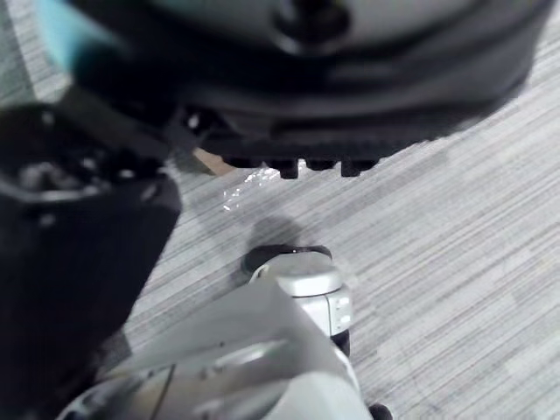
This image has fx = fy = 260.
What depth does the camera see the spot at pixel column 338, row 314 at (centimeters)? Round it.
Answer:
28
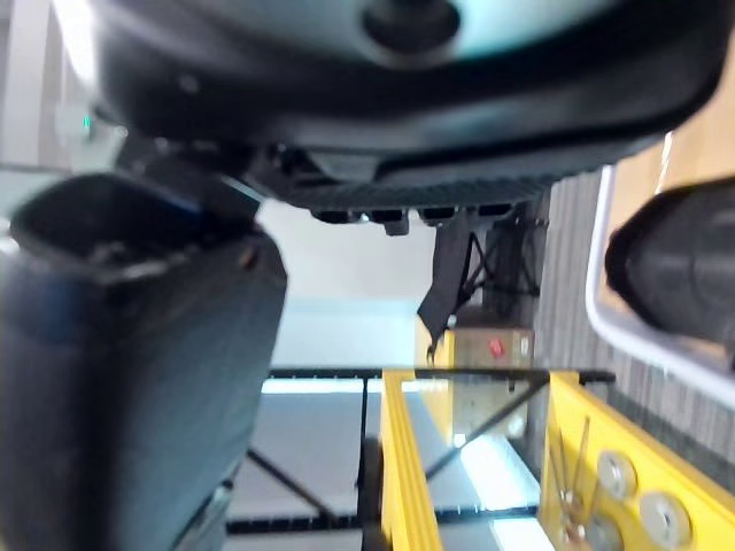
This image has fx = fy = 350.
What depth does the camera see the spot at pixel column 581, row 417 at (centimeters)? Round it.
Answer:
89
